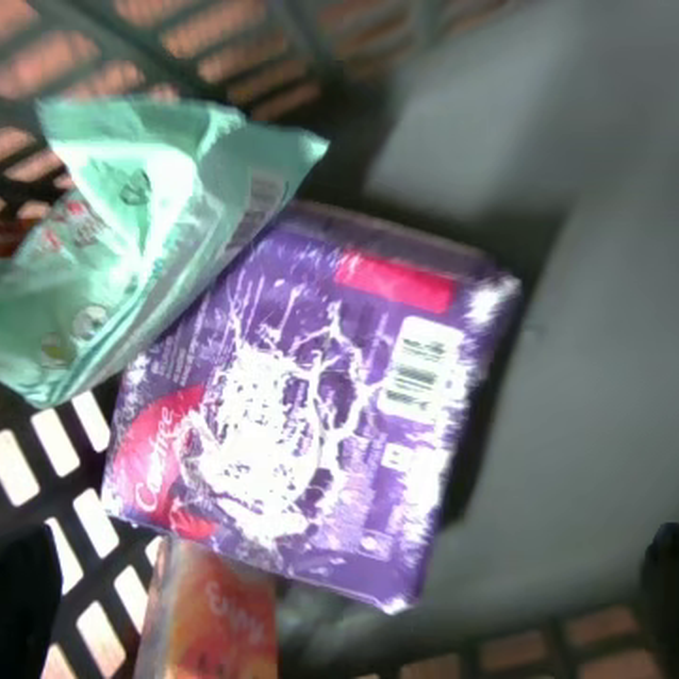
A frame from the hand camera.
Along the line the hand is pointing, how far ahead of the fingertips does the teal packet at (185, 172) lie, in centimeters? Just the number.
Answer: 9.0
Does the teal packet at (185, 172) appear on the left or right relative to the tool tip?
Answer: left
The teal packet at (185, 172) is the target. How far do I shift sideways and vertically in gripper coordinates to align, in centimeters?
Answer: left: 4.1, then up: 4.2
